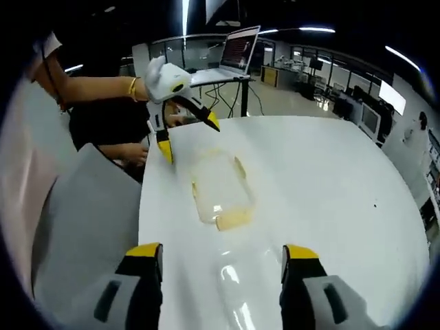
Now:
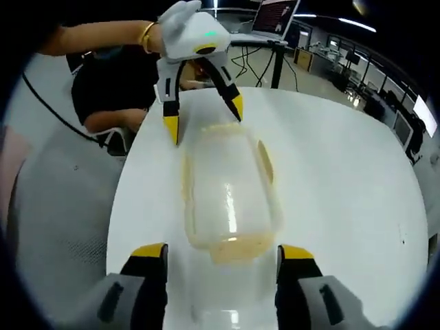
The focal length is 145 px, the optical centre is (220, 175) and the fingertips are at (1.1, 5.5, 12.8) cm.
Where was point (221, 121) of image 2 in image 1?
[206, 148]
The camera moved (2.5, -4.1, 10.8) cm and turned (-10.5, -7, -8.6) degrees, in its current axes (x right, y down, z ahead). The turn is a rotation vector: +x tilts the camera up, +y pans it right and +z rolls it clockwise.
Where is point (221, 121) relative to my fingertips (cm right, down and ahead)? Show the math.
Same point in image 1: (206, 148)
Lens distortion: small
Corrected for the turn = (206, 148) rotated by (10.5, 7, 8.6) degrees = (230, 119)
Disparity in x = 230 - 221 = 9 px, too small to triangulate
Estimated depth ≈ 25.8 cm
Right of the camera ≈ 0.0 cm
Down from the camera ≈ -10.2 cm
Offset = (right, down, depth) - fingertips = (0.0, -10.2, 25.8) - (1.1, 5.5, 12.8) = (-1.1, -15.7, 13.0) cm
Between the fingers? no
